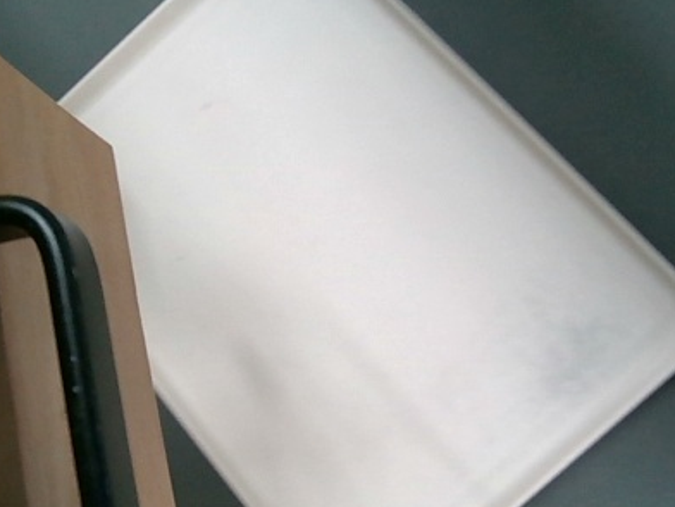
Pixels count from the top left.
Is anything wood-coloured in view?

Yes, there is a wood-coloured panel on the left.

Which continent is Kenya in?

Africa

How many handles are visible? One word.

One

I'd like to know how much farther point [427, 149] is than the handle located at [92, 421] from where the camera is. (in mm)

281 mm

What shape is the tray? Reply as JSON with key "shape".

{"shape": "rectangular"}

